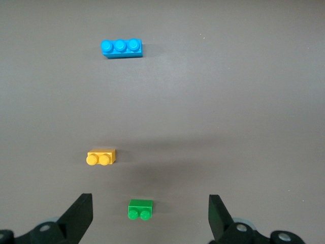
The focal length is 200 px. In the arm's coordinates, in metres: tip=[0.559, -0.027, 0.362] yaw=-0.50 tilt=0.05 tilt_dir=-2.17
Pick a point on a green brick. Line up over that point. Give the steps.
Green brick: pixel (141, 209)
Where the gripper would land: (160, 127)
Error right in the picture ≈ -0.056 m
Error up in the picture ≈ -0.208 m
Picture right, in the arm's axes = (cos(yaw), sin(yaw)) = (cos(-0.50), sin(-0.50)) = (0.878, -0.479)
Picture up, in the arm's axes = (-sin(yaw), cos(yaw)) = (0.479, 0.878)
Move = error right × picture right + error up × picture up = -0.056 × (0.878, -0.479) + (-0.208) × (0.479, 0.878) = (-0.149, -0.156) m
New position = tip + move = (0.559, -0.027) + (-0.149, -0.156) = (0.410, -0.183) m
Distance to move = √((-0.149)² + (-0.156)²) = 0.216 m
Lined up to begin with (within 0.02 m)? 0.216 ≥ 0.02, so no
